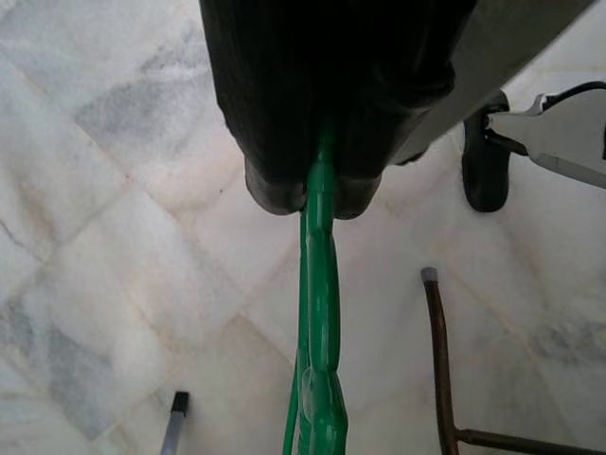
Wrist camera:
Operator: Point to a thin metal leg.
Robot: 437,359
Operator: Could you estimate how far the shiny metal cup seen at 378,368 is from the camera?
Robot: I'd need a view that shows the shiny metal cup, and this one doesn't.
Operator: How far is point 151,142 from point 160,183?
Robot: Looks like 6.7 cm.
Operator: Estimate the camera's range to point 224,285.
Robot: Somewhere near 60.9 cm.
